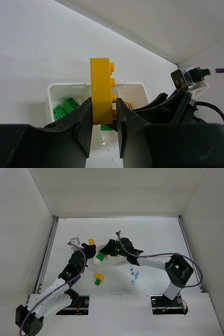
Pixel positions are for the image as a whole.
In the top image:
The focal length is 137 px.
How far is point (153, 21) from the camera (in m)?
0.614
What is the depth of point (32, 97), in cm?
31.2
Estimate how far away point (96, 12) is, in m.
0.560
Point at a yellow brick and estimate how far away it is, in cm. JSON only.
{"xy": [100, 84], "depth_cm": 12.8}
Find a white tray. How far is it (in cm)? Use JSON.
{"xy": [56, 89], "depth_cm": 27.9}
